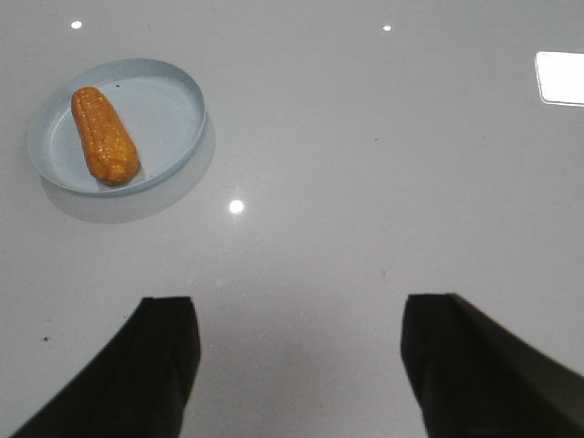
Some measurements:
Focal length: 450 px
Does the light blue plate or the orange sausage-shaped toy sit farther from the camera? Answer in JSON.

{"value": "light blue plate"}

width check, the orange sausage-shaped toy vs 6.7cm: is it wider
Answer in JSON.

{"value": false}

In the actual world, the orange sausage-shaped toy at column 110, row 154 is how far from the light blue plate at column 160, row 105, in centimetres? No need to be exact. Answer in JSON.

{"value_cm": 11}

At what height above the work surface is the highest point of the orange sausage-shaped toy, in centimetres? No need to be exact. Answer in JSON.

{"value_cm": 4}

